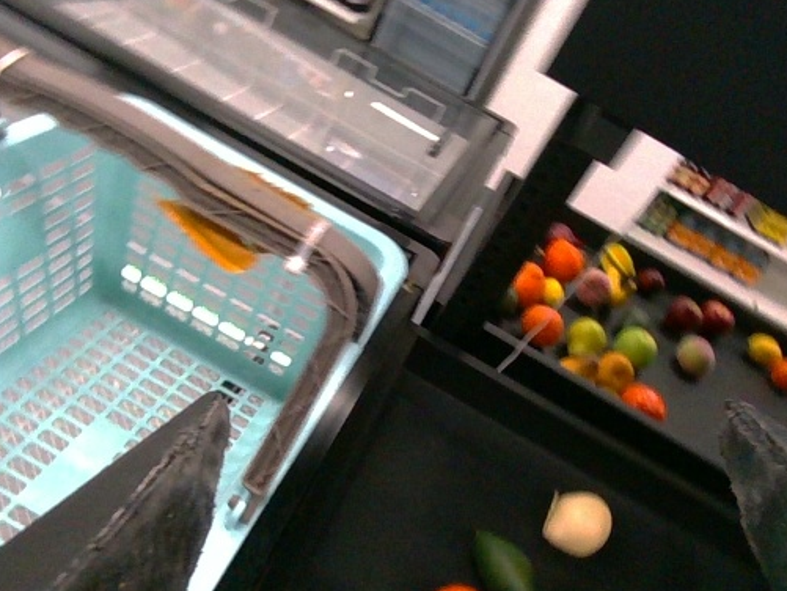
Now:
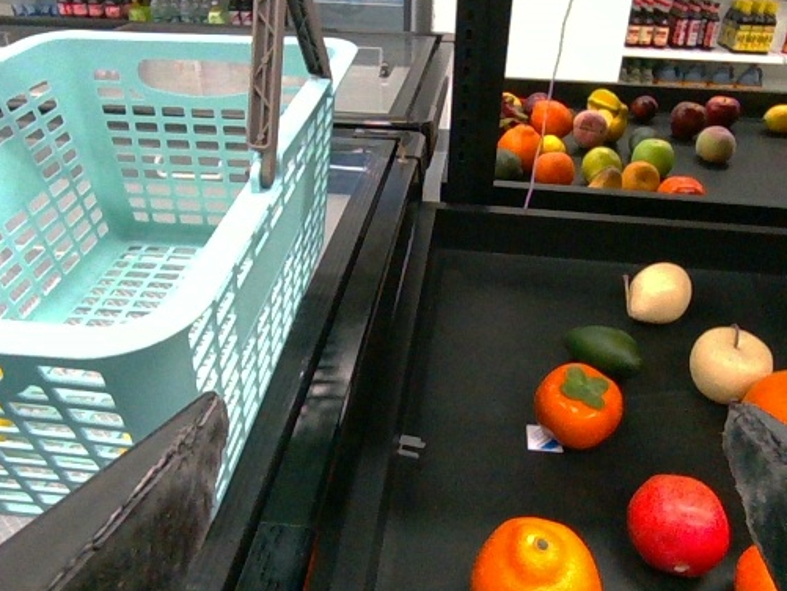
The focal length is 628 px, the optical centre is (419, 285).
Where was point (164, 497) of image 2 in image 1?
on the gripper
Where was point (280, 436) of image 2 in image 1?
out of view
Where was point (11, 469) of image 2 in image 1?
out of view
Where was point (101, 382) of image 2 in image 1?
out of view
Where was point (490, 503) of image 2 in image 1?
out of view
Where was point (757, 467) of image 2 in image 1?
on the gripper
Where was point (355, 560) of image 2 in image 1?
out of view
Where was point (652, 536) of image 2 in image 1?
out of view
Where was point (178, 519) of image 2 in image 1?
on the gripper
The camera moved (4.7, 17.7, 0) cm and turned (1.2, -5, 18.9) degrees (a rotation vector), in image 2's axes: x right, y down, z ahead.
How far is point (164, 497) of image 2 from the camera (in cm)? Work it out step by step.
Match in image 1: it moves with the camera, so can't triangulate
Estimated depth ≈ 7.9 cm
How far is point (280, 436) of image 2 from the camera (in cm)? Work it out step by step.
Match in image 1: out of view, so can't triangulate
Estimated depth ≈ 43.1 cm
